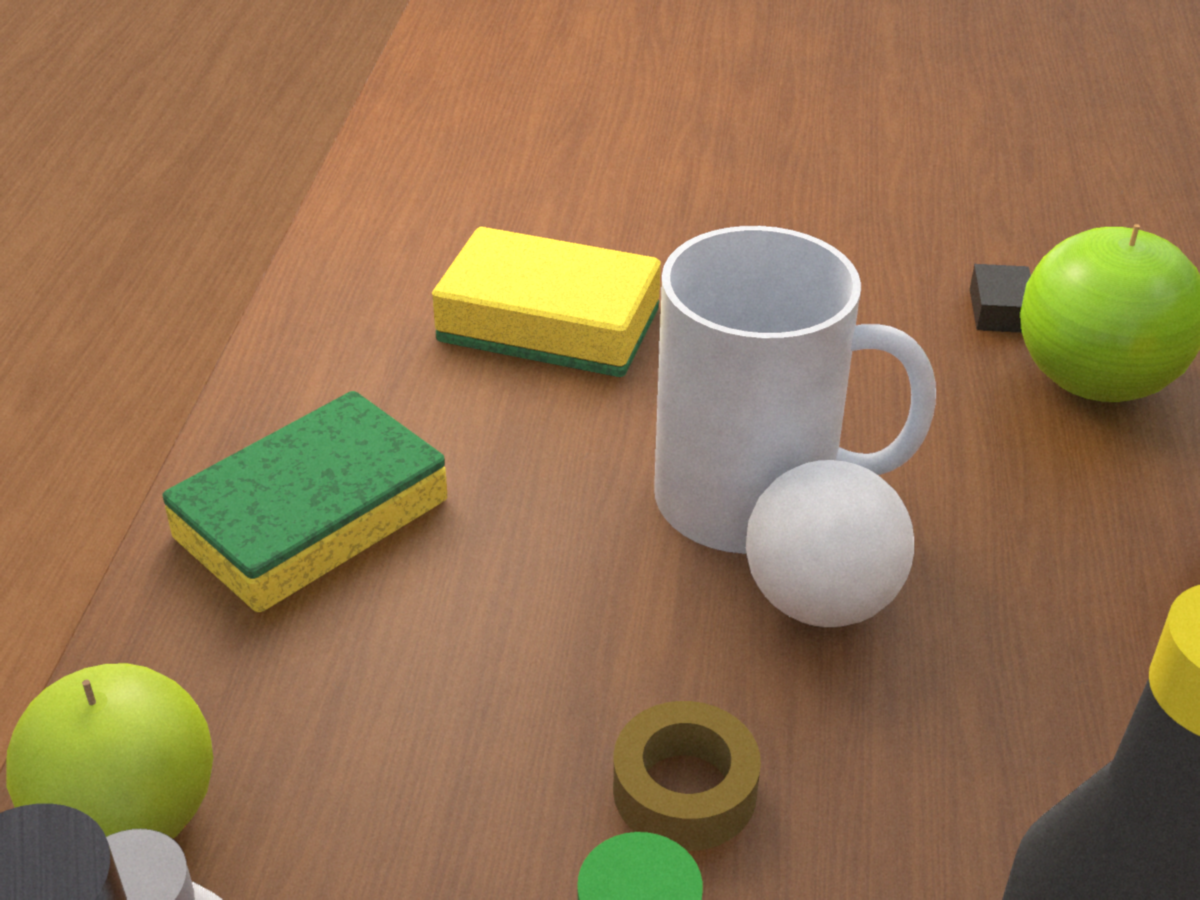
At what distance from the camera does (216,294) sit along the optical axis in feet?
6.452

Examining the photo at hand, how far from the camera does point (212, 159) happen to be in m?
2.226

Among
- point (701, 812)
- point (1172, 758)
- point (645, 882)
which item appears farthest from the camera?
point (701, 812)

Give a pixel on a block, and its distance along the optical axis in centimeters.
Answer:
[998, 296], 78.1 centimeters

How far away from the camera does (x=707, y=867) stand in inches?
21.32

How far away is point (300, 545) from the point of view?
2.063 feet

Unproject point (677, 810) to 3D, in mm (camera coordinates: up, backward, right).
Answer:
(-126, -537, 27)

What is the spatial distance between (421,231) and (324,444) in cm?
21.7

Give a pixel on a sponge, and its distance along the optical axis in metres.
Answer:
(305, 498), 0.648 metres

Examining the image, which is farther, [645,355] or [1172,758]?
[645,355]

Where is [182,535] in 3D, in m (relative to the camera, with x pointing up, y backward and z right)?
(-0.036, -0.654, -0.177)

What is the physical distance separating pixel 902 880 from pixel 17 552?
128.6cm

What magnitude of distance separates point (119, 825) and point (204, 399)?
0.278 m

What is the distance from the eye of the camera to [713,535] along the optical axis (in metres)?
0.659

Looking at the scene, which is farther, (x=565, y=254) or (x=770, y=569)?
(x=565, y=254)

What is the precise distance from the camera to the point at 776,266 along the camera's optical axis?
0.655 meters

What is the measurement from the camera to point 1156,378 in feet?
2.315

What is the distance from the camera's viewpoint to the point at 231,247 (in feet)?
6.725

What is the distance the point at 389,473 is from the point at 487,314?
0.126 m
